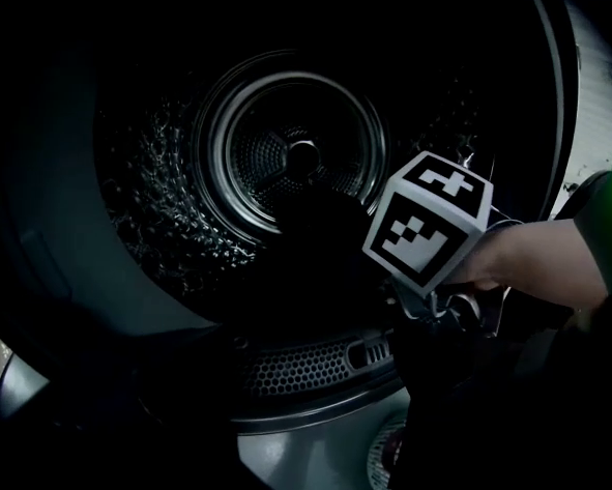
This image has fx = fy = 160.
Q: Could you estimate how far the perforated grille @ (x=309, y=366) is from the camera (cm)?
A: 12.6
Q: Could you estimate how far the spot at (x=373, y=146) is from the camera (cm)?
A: 41.4
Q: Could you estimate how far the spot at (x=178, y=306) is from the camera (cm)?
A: 10.2
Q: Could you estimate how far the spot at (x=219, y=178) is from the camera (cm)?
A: 37.0
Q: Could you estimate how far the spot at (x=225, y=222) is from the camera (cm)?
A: 41.7
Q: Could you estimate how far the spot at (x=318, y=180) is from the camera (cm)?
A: 45.8
